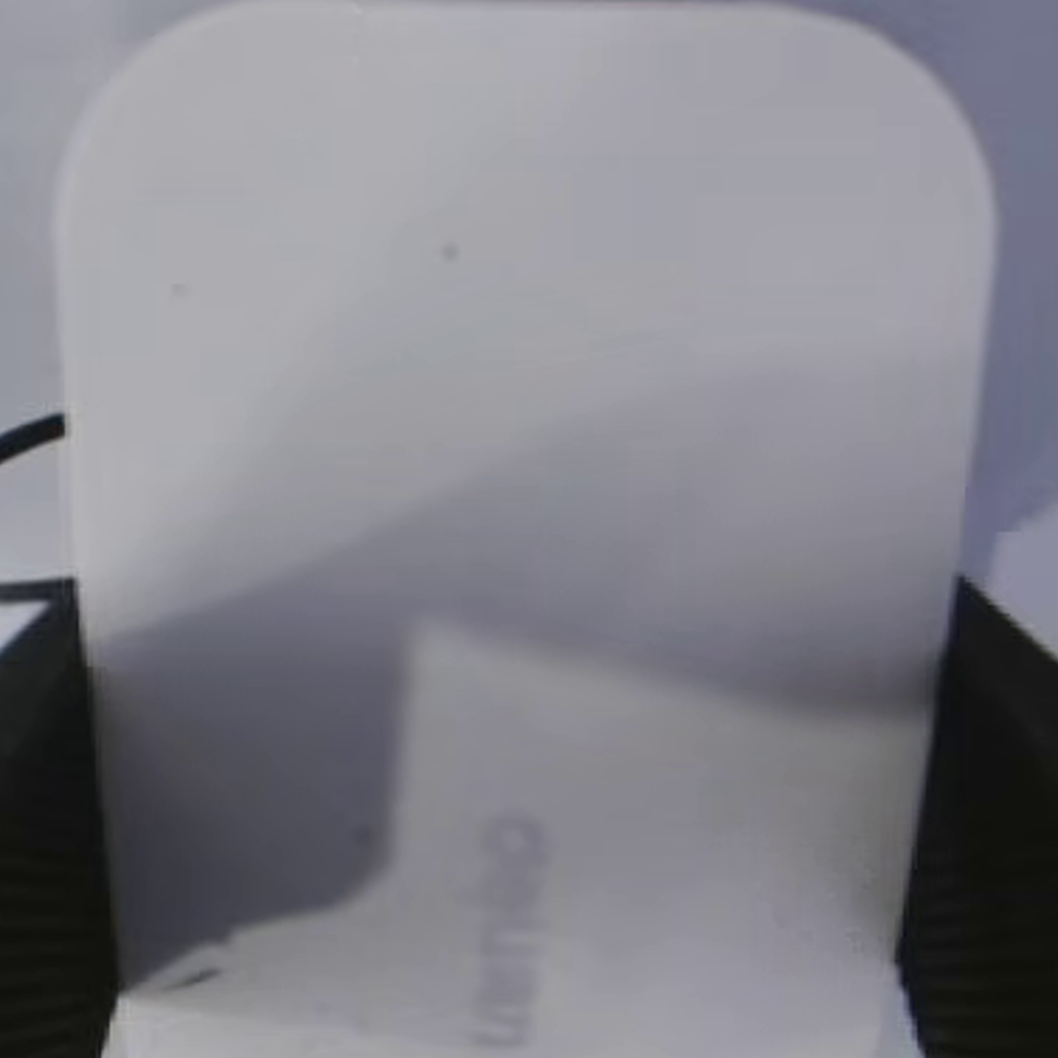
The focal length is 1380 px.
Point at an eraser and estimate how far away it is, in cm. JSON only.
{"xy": [516, 341], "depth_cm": 9.3}
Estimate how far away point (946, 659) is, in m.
0.10
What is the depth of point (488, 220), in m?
0.09
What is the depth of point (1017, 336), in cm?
12.9
